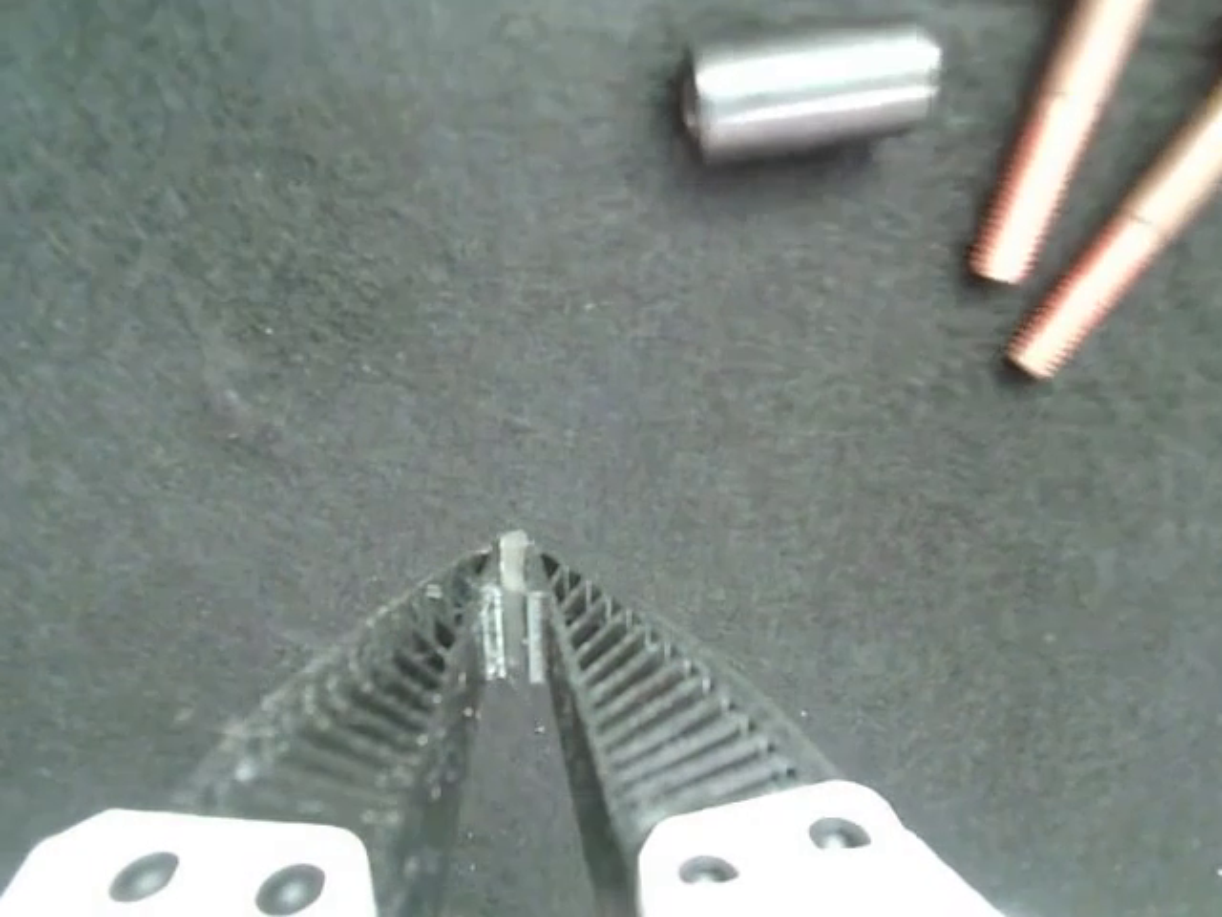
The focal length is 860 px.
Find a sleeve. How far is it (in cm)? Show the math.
Location: (814, 86)
Edge pixels: (682, 109), (940, 74)
Span in the image = sqrt((940 - 682)^2 + (109 - 74)^2) = 260 px
Actual span ≈ 3.8 cm
Depth = focal length * actual span / span in the image = 860 * 3.8 / 260 = 12.6 cm
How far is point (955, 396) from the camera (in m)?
0.159
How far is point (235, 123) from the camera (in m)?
0.135
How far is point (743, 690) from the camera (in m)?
0.098
